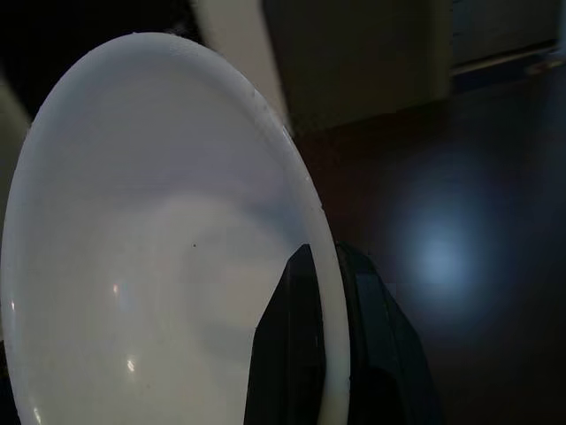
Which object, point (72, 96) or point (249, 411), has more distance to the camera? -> Point (72, 96).
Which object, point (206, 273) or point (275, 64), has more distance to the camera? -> Point (275, 64).
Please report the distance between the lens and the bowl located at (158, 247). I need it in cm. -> 14.2 centimeters.
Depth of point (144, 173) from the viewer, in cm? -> 13.2 centimeters.
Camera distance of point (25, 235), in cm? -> 12.5 centimeters.
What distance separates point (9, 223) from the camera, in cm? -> 12.3 centimeters.
